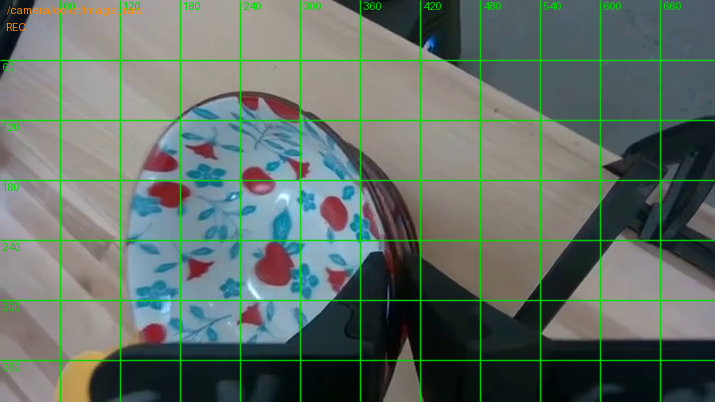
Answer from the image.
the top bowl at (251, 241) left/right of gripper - left
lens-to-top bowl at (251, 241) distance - 16.5 centimeters
